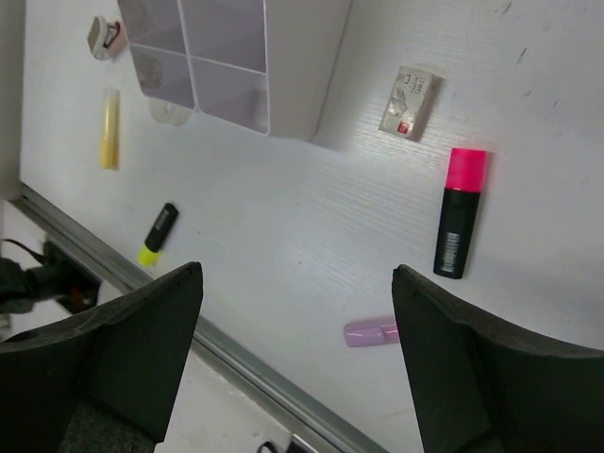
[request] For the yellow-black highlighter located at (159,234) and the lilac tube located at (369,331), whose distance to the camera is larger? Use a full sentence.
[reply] Out of the yellow-black highlighter located at (159,234) and the lilac tube located at (369,331), the one further from the camera is the yellow-black highlighter.
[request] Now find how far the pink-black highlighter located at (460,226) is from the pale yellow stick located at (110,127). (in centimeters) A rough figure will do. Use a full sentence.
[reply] The pink-black highlighter located at (460,226) lies at a distance from the pale yellow stick located at (110,127) of about 51 cm.
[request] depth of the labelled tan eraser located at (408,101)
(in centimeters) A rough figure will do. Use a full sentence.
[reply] The labelled tan eraser located at (408,101) has a depth from the camera of 30 cm.
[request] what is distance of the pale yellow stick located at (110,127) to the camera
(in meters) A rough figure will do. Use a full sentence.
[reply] From the lens, the pale yellow stick located at (110,127) is about 0.55 m away.
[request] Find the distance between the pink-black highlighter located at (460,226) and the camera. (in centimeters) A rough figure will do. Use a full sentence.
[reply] The pink-black highlighter located at (460,226) is at a depth of 29 cm.
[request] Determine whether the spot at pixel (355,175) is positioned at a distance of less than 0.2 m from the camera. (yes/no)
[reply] No.
